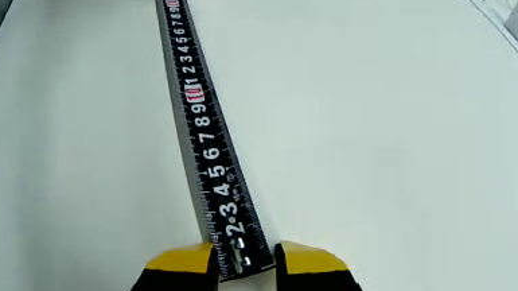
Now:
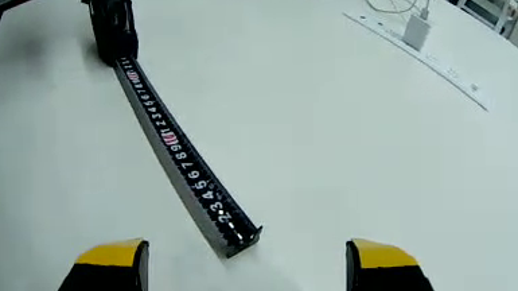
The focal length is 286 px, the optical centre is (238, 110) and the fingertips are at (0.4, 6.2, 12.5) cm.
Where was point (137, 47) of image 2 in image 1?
out of view
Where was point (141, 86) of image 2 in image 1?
[179, 17]
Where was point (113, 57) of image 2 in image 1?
out of view
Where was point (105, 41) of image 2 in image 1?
out of view
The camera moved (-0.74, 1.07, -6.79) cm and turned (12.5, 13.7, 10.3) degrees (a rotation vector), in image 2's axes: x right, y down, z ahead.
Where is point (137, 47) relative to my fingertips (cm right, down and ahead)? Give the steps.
In image 1: out of view, so can't triangulate
Estimated depth ~ 30.3 cm
Right of the camera ~ -11.4 cm
Down from the camera ~ -7.0 cm
Offset = (right, down, depth) - fingertips = (-11.4, -7.0, 30.3) - (0.4, 6.2, 12.5) = (-11.8, -13.2, 17.8) cm
Between the fingers? no
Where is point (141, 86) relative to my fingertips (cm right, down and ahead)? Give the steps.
In image 1: (179, 17)
Lens distortion: small
Without the rotation = (179, 17) rotated by (-12.5, -13.7, -10.3) degrees = (96, 96)
Parallax in x = 96 - 141 = -45 px
Pixels from centre = 96 - 238 = -142 px
Depth = (focal length * move right - pixels from centre * move ahead) / parallax = (286 * (-0.74) - (-142) * (-6.79)) / (-45) = (-211.64 - 964.18) / (-45) = -1175.82 / (-45) = 26.1 cm
Right of the camera ~ -9.3 cm
Down from the camera ~ -2.2 cm
Offset = (right, down, depth) - fingertips = (-9.3, -2.2, 26.1) - (0.4, 6.2, 12.5) = (-9.7, -8.4, 13.6) cm
Between the fingers? no
